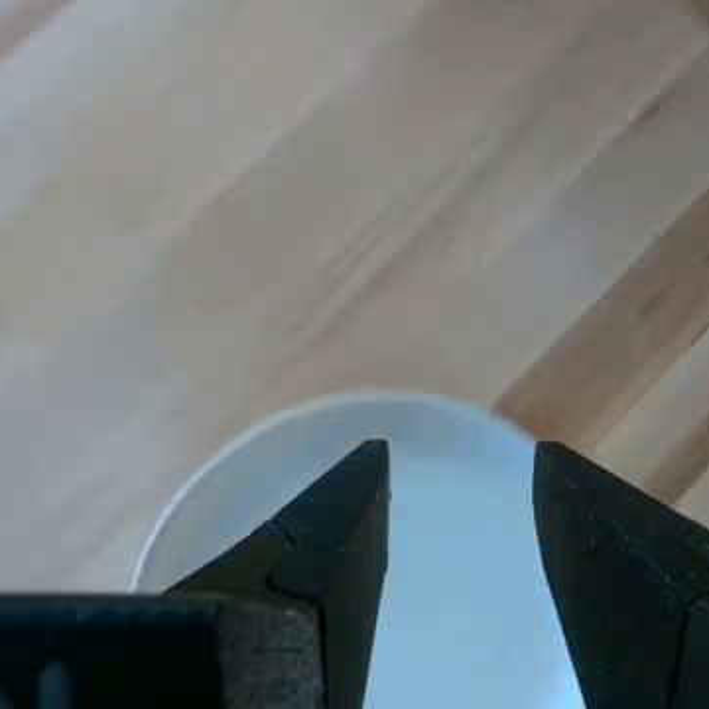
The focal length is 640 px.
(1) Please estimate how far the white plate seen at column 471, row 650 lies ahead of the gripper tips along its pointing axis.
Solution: 108 mm.
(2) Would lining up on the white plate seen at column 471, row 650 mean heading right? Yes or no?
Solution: Yes.
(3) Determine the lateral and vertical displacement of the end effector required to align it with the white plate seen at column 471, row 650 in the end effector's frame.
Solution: 14 mm right, 146 mm down.
